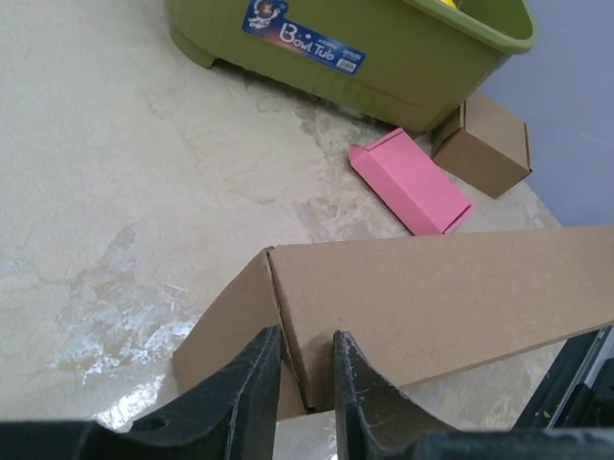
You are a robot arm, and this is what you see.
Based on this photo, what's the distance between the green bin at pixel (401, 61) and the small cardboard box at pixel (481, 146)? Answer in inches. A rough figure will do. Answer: 6 in
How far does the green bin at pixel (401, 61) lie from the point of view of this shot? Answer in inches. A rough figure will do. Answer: 17 in
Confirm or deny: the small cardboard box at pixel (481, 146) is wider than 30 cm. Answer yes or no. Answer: no
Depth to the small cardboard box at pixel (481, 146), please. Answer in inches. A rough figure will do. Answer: 20 in
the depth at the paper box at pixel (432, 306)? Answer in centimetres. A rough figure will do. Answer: 18 cm
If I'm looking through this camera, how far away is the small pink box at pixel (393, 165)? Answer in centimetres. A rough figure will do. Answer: 47 cm
